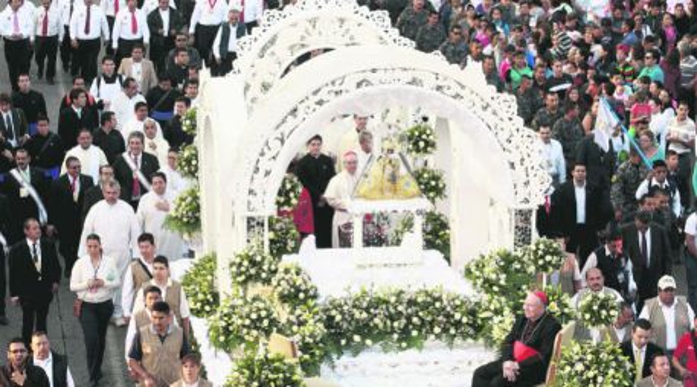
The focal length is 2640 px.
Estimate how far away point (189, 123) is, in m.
31.453
